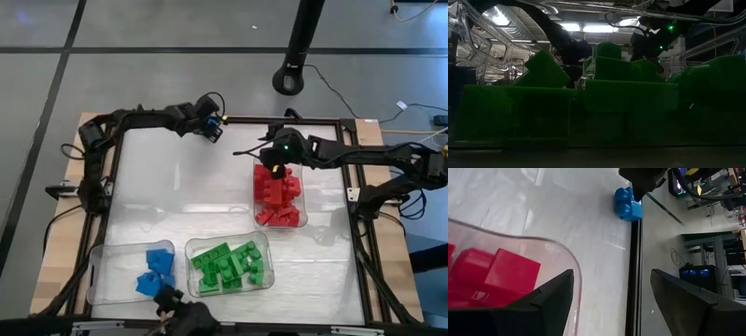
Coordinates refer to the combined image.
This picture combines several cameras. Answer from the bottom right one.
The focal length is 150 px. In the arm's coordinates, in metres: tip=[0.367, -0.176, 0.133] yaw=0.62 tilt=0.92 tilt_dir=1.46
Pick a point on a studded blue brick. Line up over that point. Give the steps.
Studded blue brick: at (627, 206)
Spot straight below the gripper: (540, 286)
Error right in the picture ~ 0.147 m
Error up in the picture ~ 0.167 m
Picture right, in the arm's axes = (cos(yaw), sin(yaw)) = (cos(0.62), sin(0.62)) = (0.814, 0.581)
Picture up, in the arm's axes = (-sin(yaw), cos(yaw)) = (-0.581, 0.814)
Move = error right * picture right + error up * picture up = 0.147 * (0.814, 0.581) + 0.167 * (-0.581, 0.814) = (0.023, 0.221) m
Target = tip + move = (0.367, -0.176) + (0.023, 0.221) = (0.390, 0.045) m
Length of the move = sqrt(0.023**2 + 0.221**2) = 0.222 m
Lined up before moving (within 0.02 m)? 0.222 >= 0.02, so no
